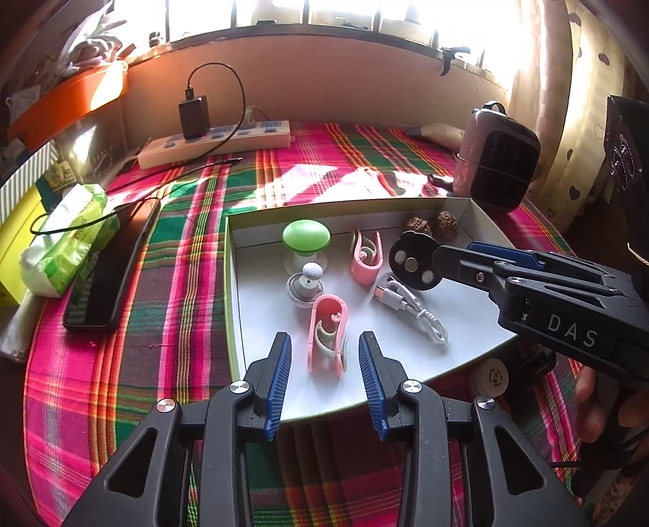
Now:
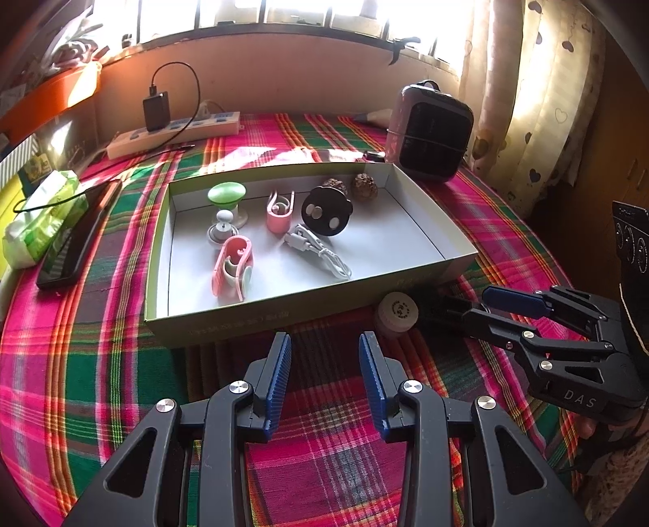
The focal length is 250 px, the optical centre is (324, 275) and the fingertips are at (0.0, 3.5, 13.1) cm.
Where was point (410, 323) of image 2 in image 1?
[502, 390]
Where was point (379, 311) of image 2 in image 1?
[476, 379]
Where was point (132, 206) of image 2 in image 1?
[177, 233]
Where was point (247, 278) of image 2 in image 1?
[345, 350]
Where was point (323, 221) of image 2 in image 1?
[416, 274]
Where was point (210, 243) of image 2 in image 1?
[290, 299]
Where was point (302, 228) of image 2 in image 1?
[396, 283]
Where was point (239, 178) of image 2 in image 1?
[315, 214]
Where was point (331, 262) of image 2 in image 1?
[429, 324]
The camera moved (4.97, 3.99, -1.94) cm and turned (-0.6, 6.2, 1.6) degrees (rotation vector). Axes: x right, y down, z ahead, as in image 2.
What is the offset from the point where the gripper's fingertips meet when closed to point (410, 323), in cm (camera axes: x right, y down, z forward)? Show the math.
Match in image 1: (502, 390)
Lens distortion: too large to triangulate
Estimated depth ≈ 15.1 cm
Right of the camera ≈ 5.5 cm
Down from the camera ≈ 3.0 cm
Offset = (right, down, depth) − fingertips = (5.5, 3.0, 15.1) − (0.0, 3.5, 13.1) = (5.5, -0.5, 2.0) cm
Would closing now pinch that exact spot? no
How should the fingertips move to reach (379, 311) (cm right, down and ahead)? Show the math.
Match in image 1: (476, 379)
Lens distortion: too large to triangulate
Estimated depth ≈ 15.8 cm
Right of the camera = (x − centre x) × depth / focal length = (379 − 324) × 15.8 / 250 = 3.5 cm
Down from the camera = (y − centre y) × depth / focal length = (311 − 275) × 15.8 / 250 = 2.3 cm
Offset = (right, down, depth) − fingertips = (3.5, 2.3, 15.8) − (0.0, 3.5, 13.1) = (3.5, -1.2, 2.7) cm
Would closing now pinch that exact spot? no
